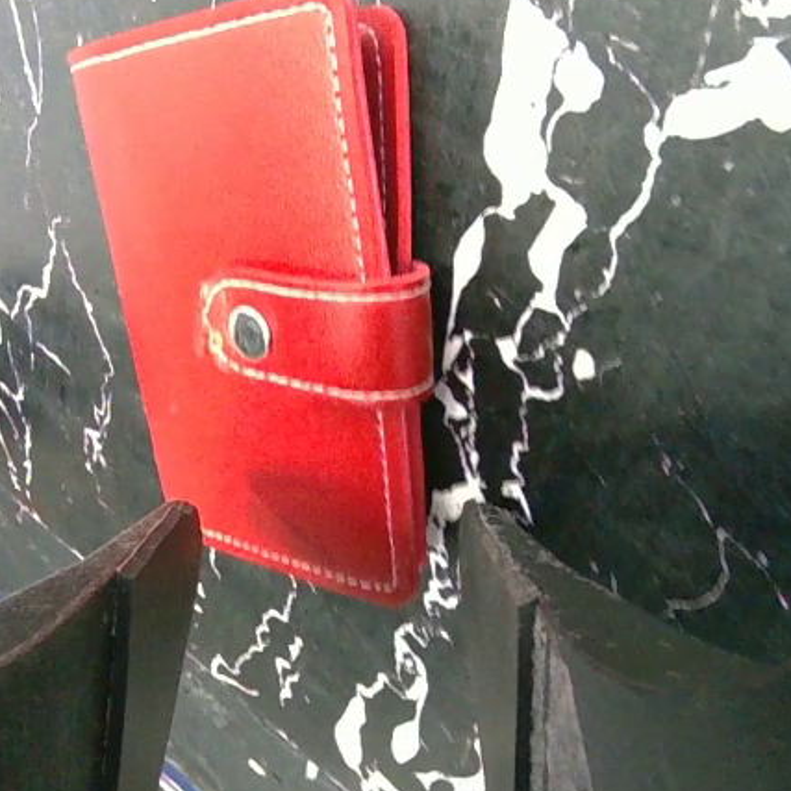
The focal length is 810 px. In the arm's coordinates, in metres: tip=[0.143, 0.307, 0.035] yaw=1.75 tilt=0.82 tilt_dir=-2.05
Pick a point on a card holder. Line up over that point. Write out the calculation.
Card holder: pixel (243, 100)
Spot straight below the gripper: (339, 511)
Error right in the picture: about -0.016 m
Error up in the picture: about 0.072 m
Picture right, in the arm's axes = (cos(yaw), sin(yaw)) = (cos(1.75), sin(1.75)) = (-0.178, 0.984)
Picture up, in the arm's axes = (-sin(yaw), cos(yaw)) = (-0.984, -0.178)
Move = error right * picture right + error up * picture up = -0.016 * (-0.178, 0.984) + 0.072 * (-0.984, -0.178) = (-0.068, -0.029) m
New position = tip + move = (0.143, 0.307) + (-0.068, -0.029) = (0.075, 0.278) m
Distance to move = sqrt((-0.068)^2 + (-0.029)^2) = 0.074 m
Lined up to begin with (within 0.02 m)? 0.074 >= 0.02, so no
